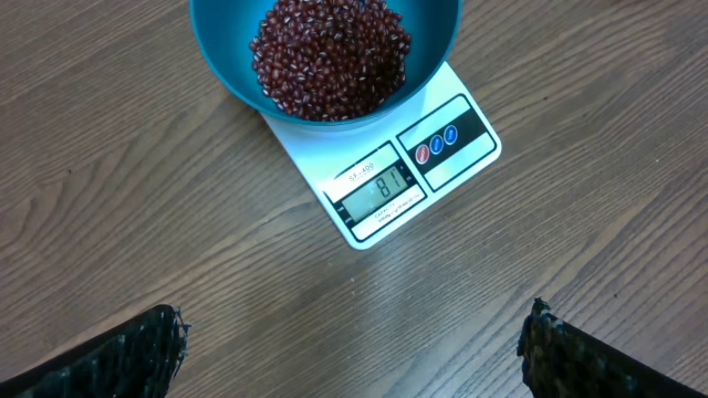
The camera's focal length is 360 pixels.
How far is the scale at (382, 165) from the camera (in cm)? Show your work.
Actual size ≈ 15.2 cm
Edges: (310, 185), (463, 83)
Apparent size = √((463 - 310)² + (185 - 83)²) = 184 px
Distance = focal length · actual size / apparent size = 360 · 15.2 / 184 = 29.7 cm
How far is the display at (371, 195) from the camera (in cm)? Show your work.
Actual size ≈ 5.3 cm
Edges: (347, 212), (402, 175)
Apparent size = √((402 - 347)² + (212 - 175)²) = 66 px
Distance = focal length · actual size / apparent size = 360 · 5.3 / 66 = 28.9 cm
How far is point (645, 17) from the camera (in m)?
0.331
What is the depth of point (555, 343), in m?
0.082
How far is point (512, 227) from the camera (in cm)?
30.5
